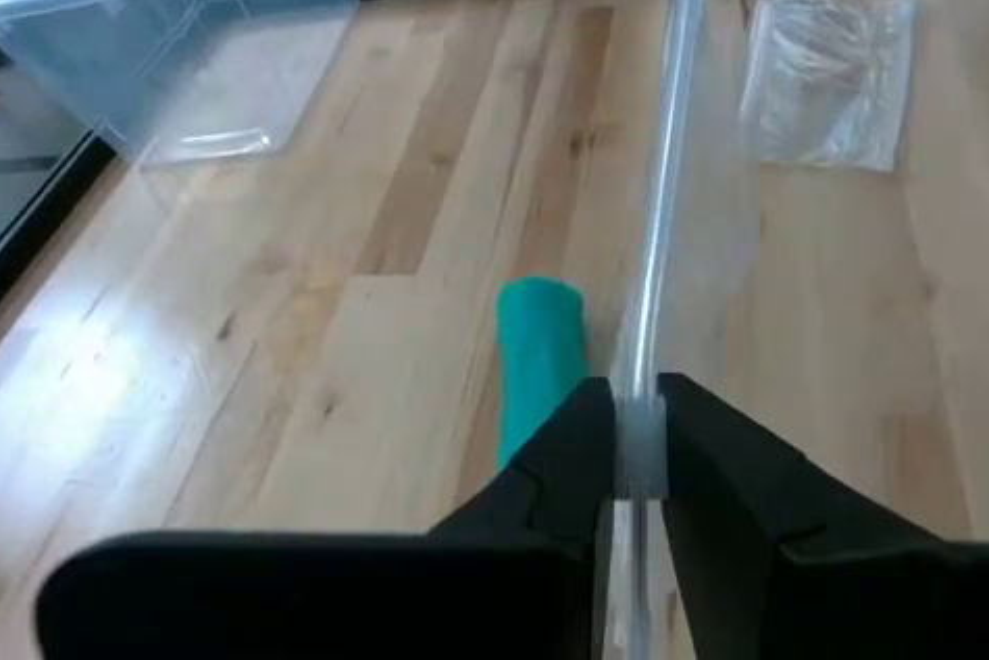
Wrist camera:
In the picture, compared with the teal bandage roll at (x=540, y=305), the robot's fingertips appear lower.
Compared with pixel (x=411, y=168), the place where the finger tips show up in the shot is lower.
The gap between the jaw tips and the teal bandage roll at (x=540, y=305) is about 8 inches.
